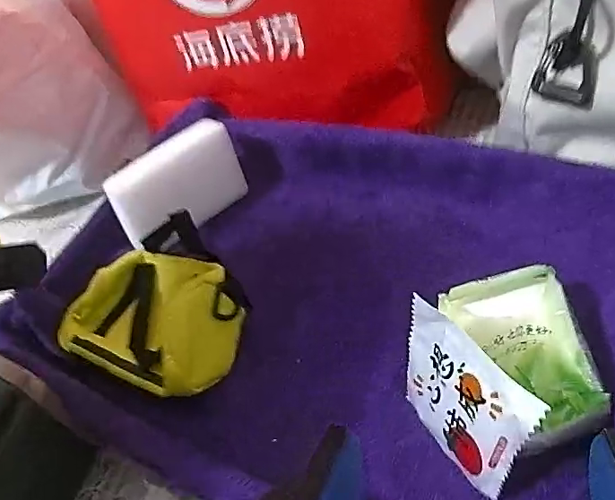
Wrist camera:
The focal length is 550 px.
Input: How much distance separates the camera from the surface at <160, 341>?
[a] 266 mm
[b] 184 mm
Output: a
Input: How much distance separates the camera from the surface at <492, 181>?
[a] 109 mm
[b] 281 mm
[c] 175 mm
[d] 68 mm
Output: b
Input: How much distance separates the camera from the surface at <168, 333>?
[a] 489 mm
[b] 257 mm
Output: b
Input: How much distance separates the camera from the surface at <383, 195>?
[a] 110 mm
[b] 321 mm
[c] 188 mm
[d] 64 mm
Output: b
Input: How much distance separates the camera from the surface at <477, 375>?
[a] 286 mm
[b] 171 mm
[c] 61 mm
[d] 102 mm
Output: b
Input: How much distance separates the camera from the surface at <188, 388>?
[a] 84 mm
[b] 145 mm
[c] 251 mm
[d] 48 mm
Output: c
